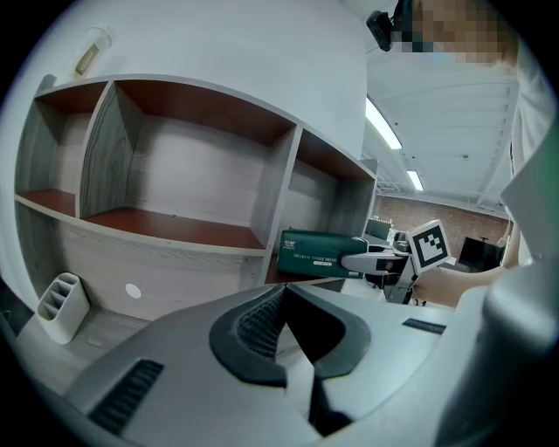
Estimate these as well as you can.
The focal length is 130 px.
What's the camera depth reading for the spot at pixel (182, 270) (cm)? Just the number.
26.8
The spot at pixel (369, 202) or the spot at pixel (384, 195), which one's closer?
spot at pixel (369, 202)
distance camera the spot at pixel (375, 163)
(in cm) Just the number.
29.7
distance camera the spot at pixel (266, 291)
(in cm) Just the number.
9.4
